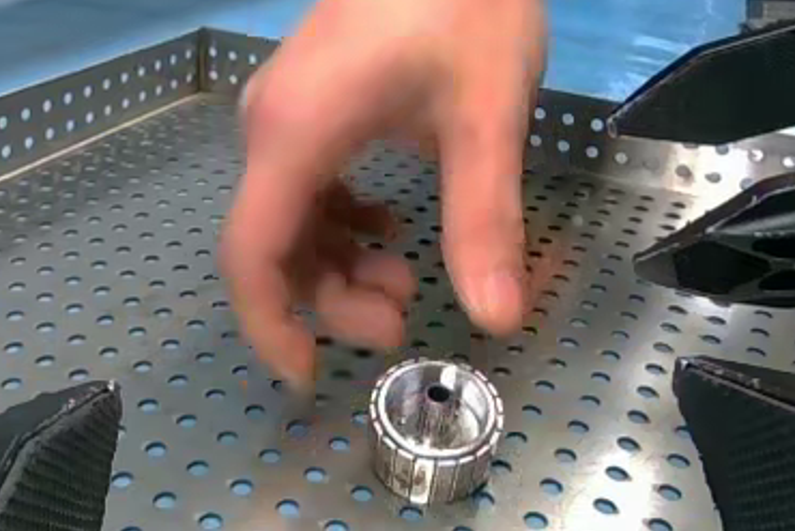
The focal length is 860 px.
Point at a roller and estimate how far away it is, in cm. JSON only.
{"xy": [435, 428], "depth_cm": 23.9}
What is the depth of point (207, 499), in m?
0.233
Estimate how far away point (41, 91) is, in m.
0.417
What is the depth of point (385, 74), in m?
0.223
